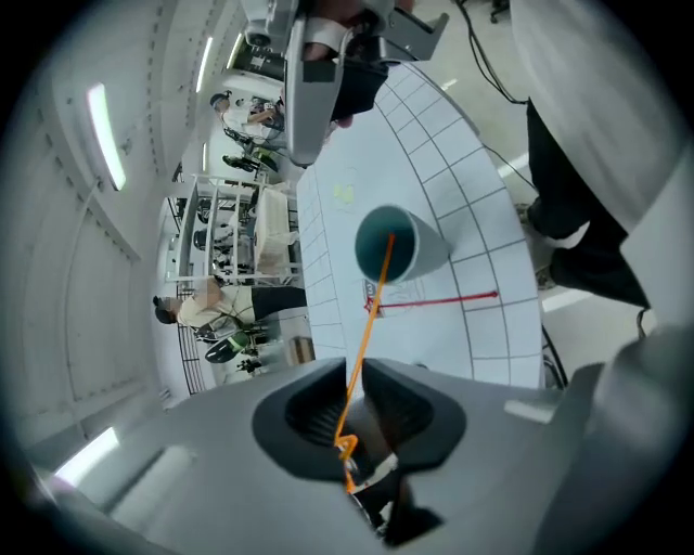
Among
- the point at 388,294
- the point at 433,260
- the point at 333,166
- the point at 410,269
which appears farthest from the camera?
the point at 333,166

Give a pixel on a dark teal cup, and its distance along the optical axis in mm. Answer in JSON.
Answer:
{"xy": [394, 244], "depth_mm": 204}

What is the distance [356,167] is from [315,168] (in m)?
0.245

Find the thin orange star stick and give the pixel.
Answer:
(360, 357)

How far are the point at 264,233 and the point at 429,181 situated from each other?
1.484 metres

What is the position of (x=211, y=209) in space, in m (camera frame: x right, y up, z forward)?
(-2.213, 1.055, 2.047)

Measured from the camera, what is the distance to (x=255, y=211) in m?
3.049

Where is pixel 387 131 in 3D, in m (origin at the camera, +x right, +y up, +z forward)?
(0.077, 0.304, 0.276)

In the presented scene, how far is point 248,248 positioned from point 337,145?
3.682m

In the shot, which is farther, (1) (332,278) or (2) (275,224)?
(2) (275,224)

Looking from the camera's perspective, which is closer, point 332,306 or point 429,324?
point 429,324

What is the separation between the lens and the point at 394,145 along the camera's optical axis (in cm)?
26.8

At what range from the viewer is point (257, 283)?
104.88 inches

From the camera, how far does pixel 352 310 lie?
15.25 inches

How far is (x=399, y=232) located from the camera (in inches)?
7.70

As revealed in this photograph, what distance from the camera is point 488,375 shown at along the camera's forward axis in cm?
16.4

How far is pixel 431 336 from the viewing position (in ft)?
0.780

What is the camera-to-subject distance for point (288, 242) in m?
1.452

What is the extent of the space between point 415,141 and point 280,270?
2.113 m
